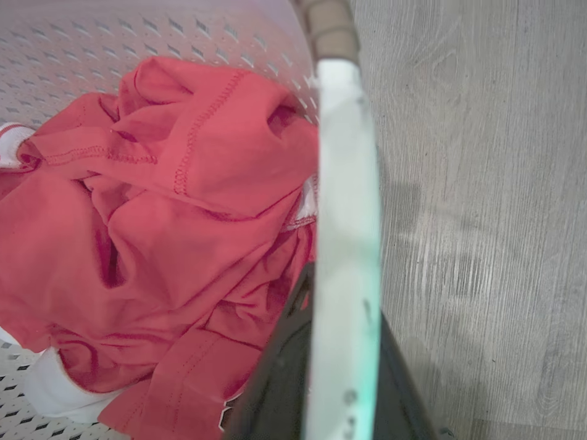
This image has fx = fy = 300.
Weighing the surface at (542, 395) against the surface at (27, 107) for camera distance, the nearer is the surface at (27, 107).
Looking through the camera, the surface at (97, 110) is about 16.2 centimetres away.
The camera's distance to the surface at (247, 312) comes out to 15.8 centimetres.
The surface at (30, 418) is at a depth of 18.3 centimetres.
Comparing the surface at (386, 91) with the surface at (16, 200), the object at greater depth is the surface at (386, 91).
The estimated distance from the surface at (97, 110) to the surface at (30, 418) is 18.0 centimetres.
The segment joining the surface at (16, 200) and the surface at (247, 312) has a length of 13.8 centimetres.
